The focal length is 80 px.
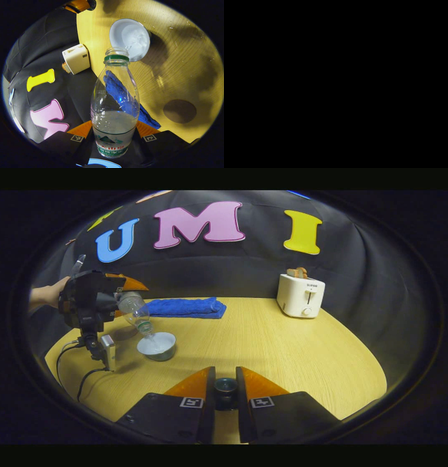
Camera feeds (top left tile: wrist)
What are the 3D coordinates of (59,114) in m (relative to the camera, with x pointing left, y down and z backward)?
(0.295, 0.189, -0.313)

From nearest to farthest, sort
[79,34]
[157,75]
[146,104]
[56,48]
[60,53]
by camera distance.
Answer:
[157,75], [146,104], [79,34], [56,48], [60,53]

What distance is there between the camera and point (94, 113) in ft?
0.277

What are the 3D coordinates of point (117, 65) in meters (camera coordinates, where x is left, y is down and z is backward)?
(-0.007, -0.026, -0.091)

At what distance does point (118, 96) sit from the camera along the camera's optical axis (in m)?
0.079

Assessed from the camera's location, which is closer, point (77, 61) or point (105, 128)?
point (105, 128)

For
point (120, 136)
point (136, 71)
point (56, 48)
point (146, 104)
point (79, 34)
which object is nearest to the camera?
point (120, 136)

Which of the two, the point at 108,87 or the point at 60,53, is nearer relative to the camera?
the point at 108,87

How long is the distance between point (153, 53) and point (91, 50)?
0.371 m

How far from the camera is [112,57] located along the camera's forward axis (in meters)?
0.091

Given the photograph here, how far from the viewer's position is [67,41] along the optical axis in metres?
0.580

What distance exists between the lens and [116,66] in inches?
3.56

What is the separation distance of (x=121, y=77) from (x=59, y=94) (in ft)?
1.549

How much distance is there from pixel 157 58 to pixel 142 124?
0.518ft

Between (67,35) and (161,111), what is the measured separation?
0.982 meters

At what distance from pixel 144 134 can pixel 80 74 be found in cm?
58.2

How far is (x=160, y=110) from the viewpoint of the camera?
0.202 metres

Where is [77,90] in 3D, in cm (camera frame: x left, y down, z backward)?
(22.1, 4.9, -45.2)

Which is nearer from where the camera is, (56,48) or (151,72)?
(151,72)

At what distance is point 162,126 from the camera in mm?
224

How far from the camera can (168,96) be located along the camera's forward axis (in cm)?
16.1

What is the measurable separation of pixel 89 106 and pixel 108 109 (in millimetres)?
363

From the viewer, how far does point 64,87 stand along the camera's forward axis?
0.441 metres
